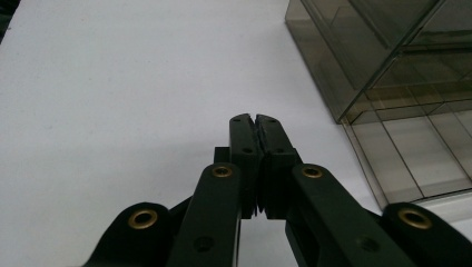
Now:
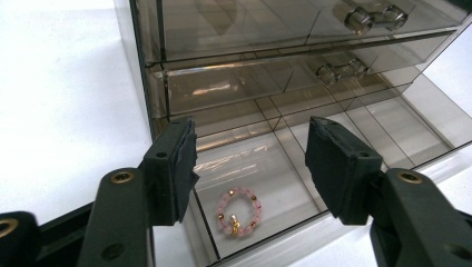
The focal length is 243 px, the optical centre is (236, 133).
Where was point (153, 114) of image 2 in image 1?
[366, 85]
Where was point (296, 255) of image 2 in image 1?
[454, 217]
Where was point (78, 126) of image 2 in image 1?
[269, 89]
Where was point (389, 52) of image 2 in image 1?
out of view
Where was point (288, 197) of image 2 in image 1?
[442, 171]
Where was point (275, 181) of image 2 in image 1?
[429, 157]
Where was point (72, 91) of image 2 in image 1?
[258, 62]
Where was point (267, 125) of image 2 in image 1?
[419, 109]
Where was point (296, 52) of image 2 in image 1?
out of view
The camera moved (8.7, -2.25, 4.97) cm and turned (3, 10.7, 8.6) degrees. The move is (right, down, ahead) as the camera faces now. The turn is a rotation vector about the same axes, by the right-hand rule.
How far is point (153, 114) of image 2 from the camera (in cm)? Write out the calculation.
Match in image 1: (366, 85)
Lens distortion: small
Corrected for the turn = (366, 85) rotated by (-3, -10.7, -8.6) degrees = (305, 87)
Shift in x = 305 - 153 = 152 px
Pixels from centre = 305 - 236 = 69 px
Depth = (focal length * move right - pixels from centre * move ahead) / shift = (243 * 8.7 - 69 * 4.97) / 152 = (2114.1 - 342.93) / 152 = 1771.17 / 152 = 11.7 cm
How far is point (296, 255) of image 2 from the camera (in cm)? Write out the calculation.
Match in image 1: (454, 217)
Lens distortion: small
Corrected for the turn = (454, 217) rotated by (-3, -10.7, -8.6) degrees = (395, 192)
Shift in x = 395 - 296 = 99 px
Pixels from centre = 395 - 236 = 159 px
Depth = (focal length * move right - pixels from centre * move ahead) / shift = (243 * 8.7 - 159 * 4.97) / 99 = (2114.1 - 790.23) / 99 = 1323.87 / 99 = 13.4 cm
